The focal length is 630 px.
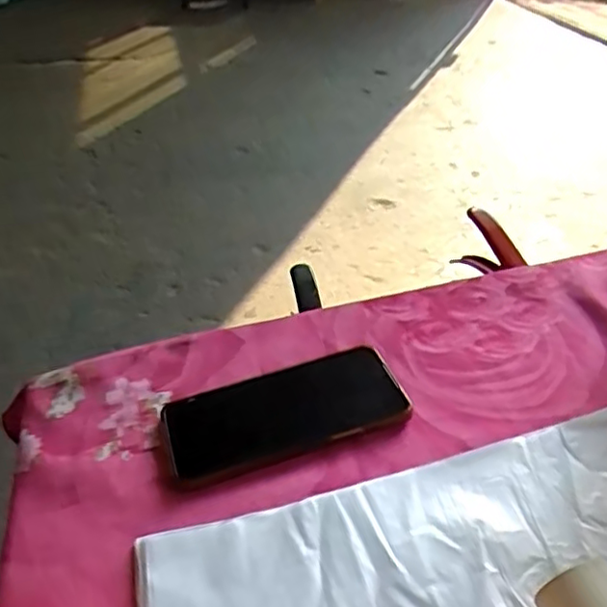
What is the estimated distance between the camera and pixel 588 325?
1.579 ft

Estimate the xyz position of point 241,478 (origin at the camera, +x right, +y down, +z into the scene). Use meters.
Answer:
(-0.039, 0.109, 0.392)

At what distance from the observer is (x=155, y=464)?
409 millimetres

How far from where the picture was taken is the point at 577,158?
1.852m

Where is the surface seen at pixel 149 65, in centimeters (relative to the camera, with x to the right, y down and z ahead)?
(-39.5, -61.1, 161.7)

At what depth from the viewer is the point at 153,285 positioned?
4.974 ft

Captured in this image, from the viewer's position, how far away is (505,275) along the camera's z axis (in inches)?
21.06

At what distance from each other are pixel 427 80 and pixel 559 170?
57.1 cm

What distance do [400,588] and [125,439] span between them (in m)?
0.211

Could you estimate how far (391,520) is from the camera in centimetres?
35.6

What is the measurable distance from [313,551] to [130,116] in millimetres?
1612

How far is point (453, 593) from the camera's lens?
1.066 feet

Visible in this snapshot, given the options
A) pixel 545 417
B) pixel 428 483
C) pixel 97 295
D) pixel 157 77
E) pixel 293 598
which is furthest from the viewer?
pixel 157 77

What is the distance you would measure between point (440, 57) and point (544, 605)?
85.88 inches

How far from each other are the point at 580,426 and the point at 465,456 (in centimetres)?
7.7

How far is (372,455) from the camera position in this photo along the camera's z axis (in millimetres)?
403

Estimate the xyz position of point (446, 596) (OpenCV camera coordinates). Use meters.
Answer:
(0.074, 0.151, 0.323)

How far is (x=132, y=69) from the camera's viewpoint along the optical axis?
1.566 metres

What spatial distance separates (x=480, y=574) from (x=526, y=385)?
0.151 metres

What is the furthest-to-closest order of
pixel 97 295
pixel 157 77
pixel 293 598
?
pixel 157 77, pixel 97 295, pixel 293 598

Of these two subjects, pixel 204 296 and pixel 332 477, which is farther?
pixel 204 296

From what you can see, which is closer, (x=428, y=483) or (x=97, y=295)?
(x=428, y=483)
